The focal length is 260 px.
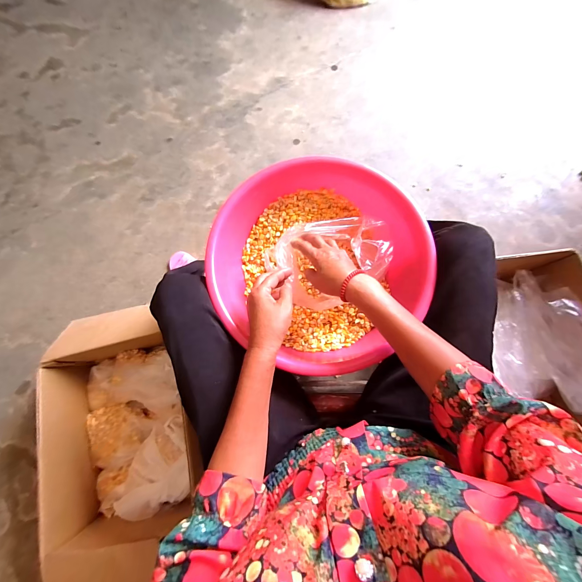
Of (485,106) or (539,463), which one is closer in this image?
(539,463)

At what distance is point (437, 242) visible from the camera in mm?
428

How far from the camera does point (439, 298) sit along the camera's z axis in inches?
15.76

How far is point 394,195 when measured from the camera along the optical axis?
18.02 inches

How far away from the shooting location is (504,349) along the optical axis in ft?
2.202

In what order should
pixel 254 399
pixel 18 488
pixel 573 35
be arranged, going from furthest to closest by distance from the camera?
pixel 573 35 > pixel 18 488 > pixel 254 399

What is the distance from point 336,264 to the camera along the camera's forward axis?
396 millimetres

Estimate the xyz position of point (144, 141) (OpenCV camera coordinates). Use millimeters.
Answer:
(-538, -550, 972)

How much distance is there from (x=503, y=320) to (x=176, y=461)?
2.933 ft

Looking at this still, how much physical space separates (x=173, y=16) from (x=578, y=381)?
185.4 cm

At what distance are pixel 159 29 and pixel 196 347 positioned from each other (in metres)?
1.409

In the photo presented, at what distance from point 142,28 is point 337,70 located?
0.789 meters

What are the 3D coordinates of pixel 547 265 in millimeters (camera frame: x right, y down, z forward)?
(666, -66, 686)

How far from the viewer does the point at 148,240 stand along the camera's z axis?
0.886m

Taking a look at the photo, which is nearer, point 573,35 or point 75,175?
point 75,175

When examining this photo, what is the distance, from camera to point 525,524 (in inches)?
6.01

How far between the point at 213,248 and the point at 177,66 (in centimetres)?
107.1

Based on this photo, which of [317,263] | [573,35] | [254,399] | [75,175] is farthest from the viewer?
[573,35]

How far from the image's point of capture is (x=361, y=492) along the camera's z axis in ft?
0.679

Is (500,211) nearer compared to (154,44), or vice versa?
(500,211)

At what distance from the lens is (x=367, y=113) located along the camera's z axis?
0.993 m

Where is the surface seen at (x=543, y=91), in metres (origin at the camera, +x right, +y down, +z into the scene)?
(1.092, -0.862, 1.142)

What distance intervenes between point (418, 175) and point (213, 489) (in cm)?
103.7
